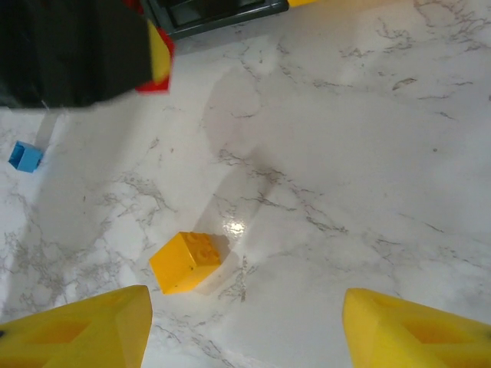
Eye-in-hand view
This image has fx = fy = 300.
**Question:** Test item: indicate whether the yellow lego at (188, 258) is located left or right of the gripper.
**Answer:** left

**Question:** How far would my fingertips travel in a straight line to get to the blue lego at (26, 156)?
**Answer:** 41.6 cm

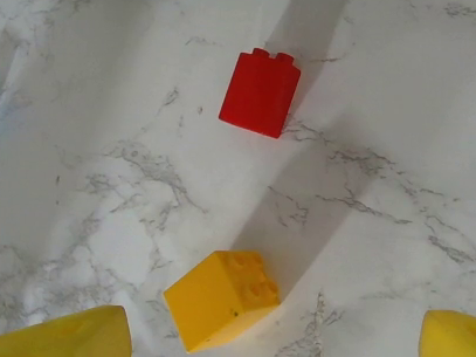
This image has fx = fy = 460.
**Question:** Test item: indicate whether the yellow lego at (227, 292) is located left or right of the gripper.
**Answer:** left

**Question:** How far would my fingertips travel in a straight line to get to the red lego at (257, 101)?
**Answer:** 15.6 cm

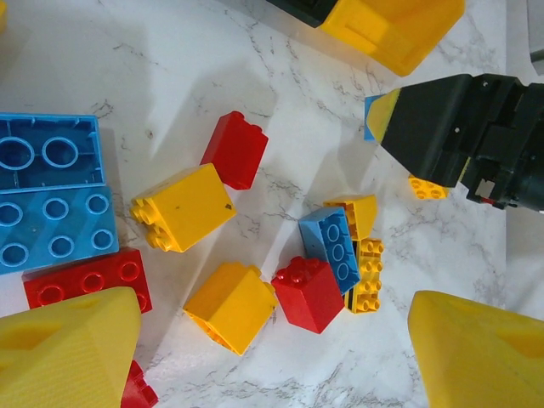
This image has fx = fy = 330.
**Question:** Test item: indicate whether the yellow lego at (233, 305) is located left or right of the gripper.
**Answer:** left

**Question:** How far would my fingertips travel in a straight line to get to the blue lego at (324, 229)?
**Answer:** 15.8 cm

